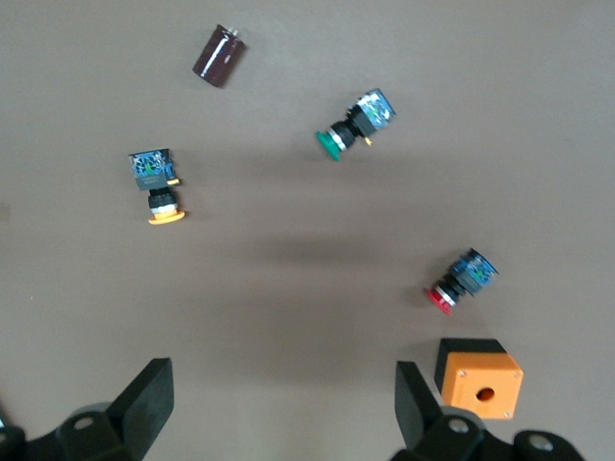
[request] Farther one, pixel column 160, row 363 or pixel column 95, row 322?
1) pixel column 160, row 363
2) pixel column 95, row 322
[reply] 2
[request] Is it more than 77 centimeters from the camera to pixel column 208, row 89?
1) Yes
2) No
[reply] 2
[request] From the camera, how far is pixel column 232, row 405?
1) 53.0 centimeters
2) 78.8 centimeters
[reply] 1
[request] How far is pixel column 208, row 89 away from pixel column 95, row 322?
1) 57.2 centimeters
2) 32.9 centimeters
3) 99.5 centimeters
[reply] 2
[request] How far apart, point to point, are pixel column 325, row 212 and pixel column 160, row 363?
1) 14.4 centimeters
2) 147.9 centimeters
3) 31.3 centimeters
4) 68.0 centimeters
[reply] 3
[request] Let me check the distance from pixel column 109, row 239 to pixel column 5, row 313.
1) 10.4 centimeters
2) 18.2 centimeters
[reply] 2
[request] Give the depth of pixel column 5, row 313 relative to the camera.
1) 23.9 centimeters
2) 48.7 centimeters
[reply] 2
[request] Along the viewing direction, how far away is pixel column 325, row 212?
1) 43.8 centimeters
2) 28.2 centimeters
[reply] 1
